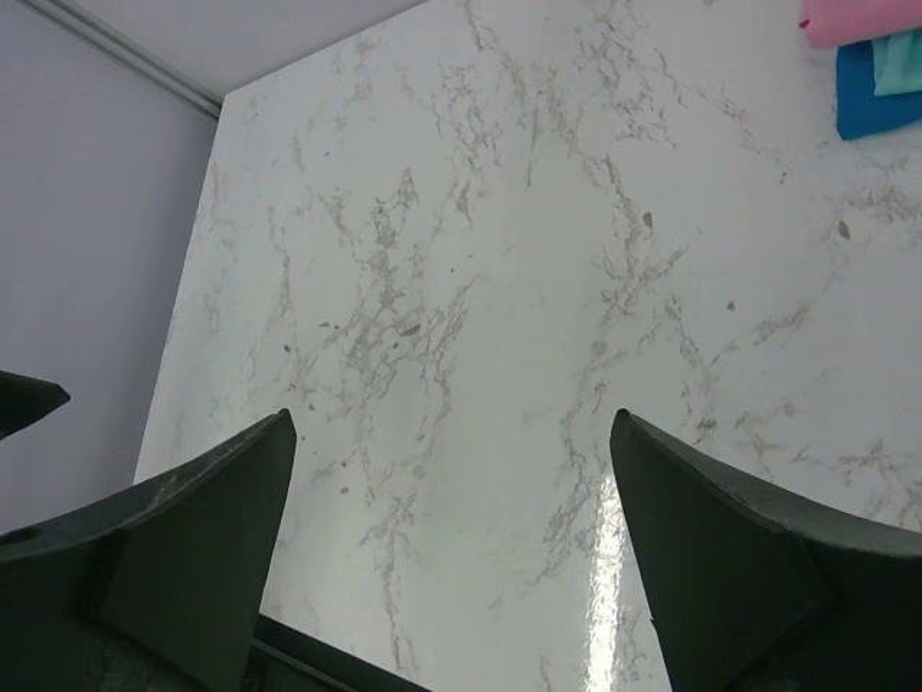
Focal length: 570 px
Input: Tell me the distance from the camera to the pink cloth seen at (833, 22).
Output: around 32.3 centimeters
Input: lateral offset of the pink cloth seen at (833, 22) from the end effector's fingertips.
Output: right: 22.1 centimeters
